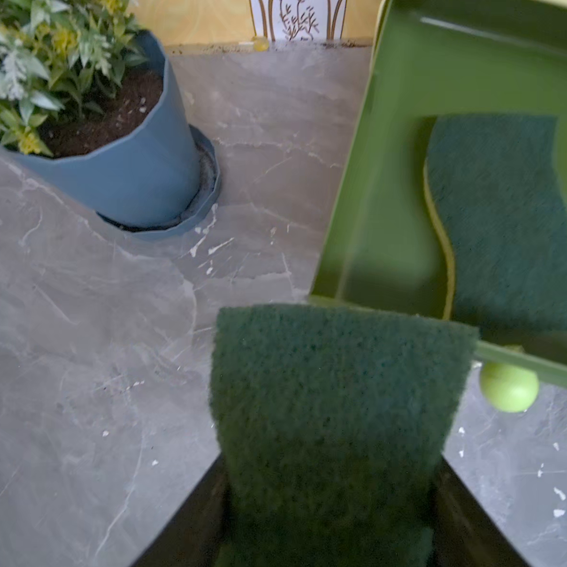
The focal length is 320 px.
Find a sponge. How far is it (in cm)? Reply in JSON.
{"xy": [493, 198], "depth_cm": 17.0}
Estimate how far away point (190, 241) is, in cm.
33.6
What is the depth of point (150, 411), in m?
0.283
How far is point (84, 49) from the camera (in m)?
0.196
